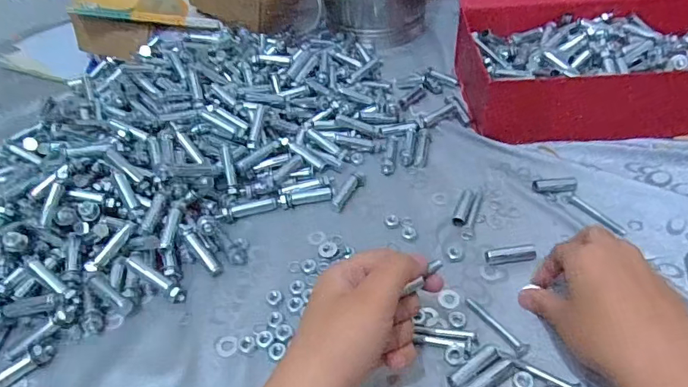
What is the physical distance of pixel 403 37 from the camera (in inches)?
27.05

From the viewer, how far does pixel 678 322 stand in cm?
25.2

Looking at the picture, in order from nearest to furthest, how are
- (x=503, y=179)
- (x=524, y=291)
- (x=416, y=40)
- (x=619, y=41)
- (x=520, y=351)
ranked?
1. (x=520, y=351)
2. (x=524, y=291)
3. (x=503, y=179)
4. (x=619, y=41)
5. (x=416, y=40)

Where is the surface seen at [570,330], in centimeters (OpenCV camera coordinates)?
(14.2, 8.6, 29.1)

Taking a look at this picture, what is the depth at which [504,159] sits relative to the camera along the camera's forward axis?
47.2cm

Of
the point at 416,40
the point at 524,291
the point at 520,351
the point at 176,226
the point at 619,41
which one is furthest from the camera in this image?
the point at 416,40

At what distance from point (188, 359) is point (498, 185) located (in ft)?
1.022

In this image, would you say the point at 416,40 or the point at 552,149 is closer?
the point at 552,149

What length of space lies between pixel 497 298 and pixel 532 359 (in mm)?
53

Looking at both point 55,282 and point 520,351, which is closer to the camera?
point 520,351

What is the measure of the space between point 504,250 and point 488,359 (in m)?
0.103

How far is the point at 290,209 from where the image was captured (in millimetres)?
441

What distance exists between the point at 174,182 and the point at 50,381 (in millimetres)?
180

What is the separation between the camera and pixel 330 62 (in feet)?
1.918

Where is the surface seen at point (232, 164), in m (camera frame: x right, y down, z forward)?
(-0.110, -0.029, 0.462)

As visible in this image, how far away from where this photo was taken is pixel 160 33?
2.203 ft

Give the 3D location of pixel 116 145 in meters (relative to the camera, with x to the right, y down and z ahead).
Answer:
(-0.214, -0.046, 0.439)

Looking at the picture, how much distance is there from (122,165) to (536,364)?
1.243 ft

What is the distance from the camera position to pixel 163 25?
2.253ft

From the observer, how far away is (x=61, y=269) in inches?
15.21

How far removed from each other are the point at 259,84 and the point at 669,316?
449 mm

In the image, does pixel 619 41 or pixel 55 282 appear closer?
pixel 55 282

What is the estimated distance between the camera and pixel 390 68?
0.639 m
